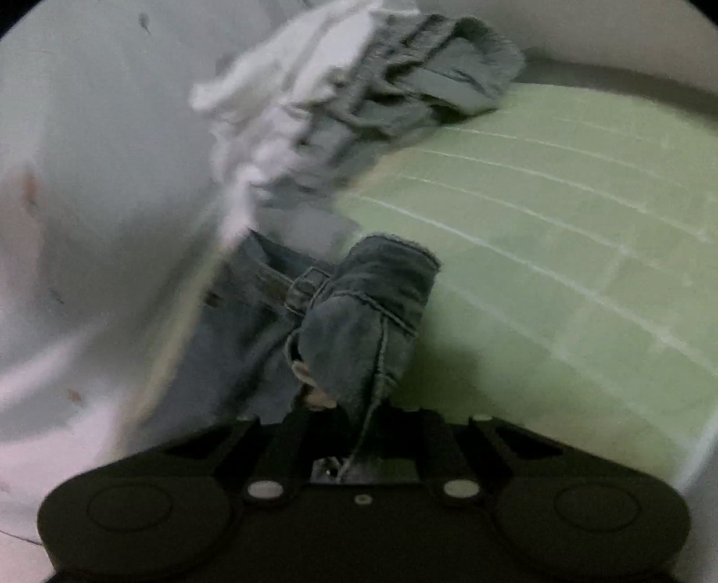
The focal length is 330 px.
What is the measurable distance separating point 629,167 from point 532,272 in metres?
0.112

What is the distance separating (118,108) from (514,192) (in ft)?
1.721

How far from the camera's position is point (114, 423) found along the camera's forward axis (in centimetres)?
55.5

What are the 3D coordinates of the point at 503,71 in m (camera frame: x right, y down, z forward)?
(0.139, -0.248, 0.254)

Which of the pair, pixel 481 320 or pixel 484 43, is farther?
pixel 484 43

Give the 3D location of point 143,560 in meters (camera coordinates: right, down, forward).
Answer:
(-0.033, 0.037, 0.031)

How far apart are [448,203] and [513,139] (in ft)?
0.276

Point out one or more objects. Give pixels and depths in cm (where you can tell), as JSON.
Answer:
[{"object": "green mat", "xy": [560, 269], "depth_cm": 16.8}, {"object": "jeans", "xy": [359, 314]}]

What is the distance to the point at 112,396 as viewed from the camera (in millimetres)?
552

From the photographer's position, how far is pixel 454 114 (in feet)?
0.982

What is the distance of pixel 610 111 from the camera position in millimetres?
181

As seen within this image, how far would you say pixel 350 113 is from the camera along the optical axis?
10.38 inches

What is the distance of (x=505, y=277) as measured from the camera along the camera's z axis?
18.9cm

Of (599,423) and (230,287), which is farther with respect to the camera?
(230,287)

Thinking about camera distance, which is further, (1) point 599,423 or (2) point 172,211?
(2) point 172,211

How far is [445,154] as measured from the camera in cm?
27.7

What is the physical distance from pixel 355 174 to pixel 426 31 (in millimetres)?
174

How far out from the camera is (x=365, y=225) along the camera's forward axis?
0.979 feet
